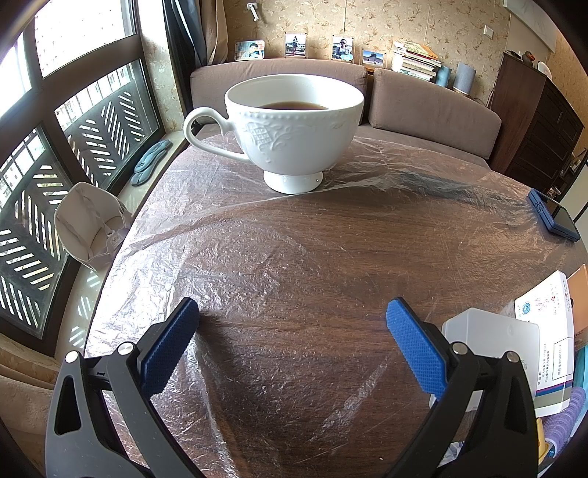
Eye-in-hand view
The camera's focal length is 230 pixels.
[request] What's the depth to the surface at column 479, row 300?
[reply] 11.0 centimetres.
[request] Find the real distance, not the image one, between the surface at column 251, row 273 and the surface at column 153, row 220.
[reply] 9.2 centimetres.
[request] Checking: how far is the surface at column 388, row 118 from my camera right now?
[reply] 101.9 centimetres.
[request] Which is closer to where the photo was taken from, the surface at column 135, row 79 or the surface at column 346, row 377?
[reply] The surface at column 346, row 377.
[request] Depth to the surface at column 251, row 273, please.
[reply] 12.6 centimetres.
